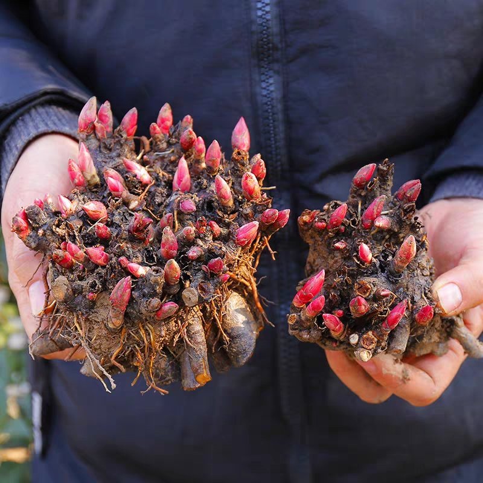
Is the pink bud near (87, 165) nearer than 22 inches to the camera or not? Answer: Yes.
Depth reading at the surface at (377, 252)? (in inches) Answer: 16.8 inches.
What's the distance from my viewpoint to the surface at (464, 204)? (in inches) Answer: 19.2 inches.
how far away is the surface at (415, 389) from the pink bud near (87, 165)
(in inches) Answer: 8.7 inches.
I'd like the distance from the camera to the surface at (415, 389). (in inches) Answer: 18.0 inches.
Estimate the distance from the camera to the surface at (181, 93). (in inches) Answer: 19.2 inches.
